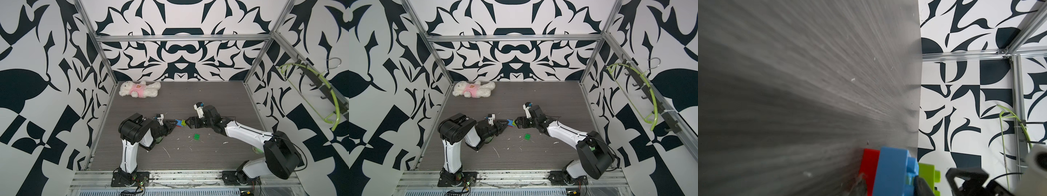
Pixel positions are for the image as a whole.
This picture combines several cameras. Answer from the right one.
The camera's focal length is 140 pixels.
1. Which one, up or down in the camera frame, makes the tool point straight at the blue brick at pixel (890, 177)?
Up.
